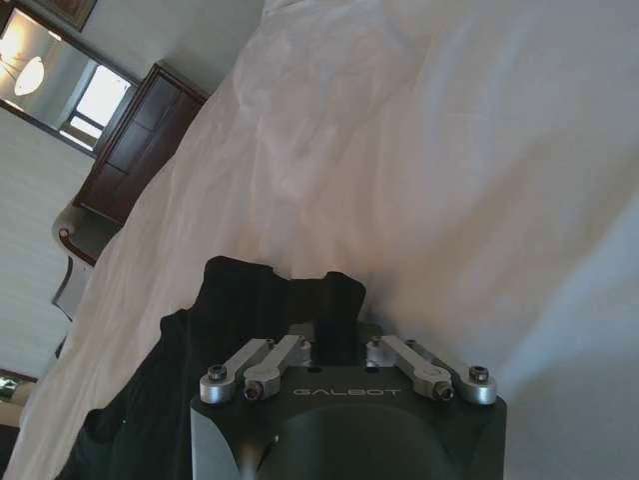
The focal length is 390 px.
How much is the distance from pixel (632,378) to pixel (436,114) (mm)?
162
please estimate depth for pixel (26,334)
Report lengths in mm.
3628
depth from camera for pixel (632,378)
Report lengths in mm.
106
